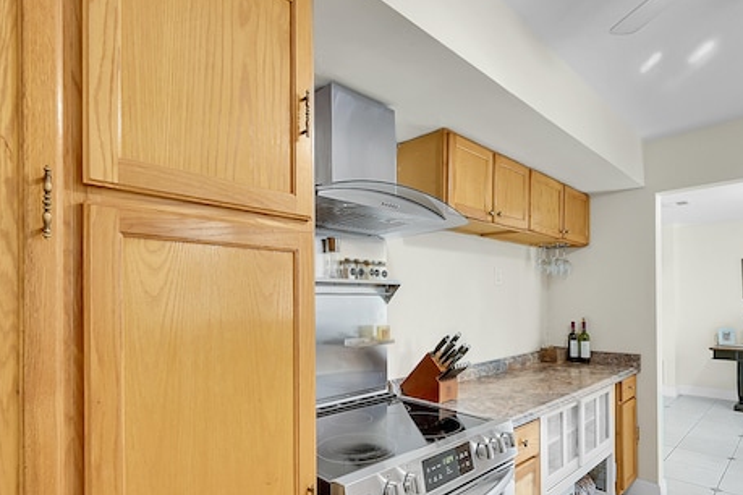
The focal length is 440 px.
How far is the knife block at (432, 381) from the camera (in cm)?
212.7
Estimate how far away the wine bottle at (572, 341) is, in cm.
327.7
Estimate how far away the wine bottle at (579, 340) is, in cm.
322.9
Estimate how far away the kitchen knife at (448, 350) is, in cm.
219.1
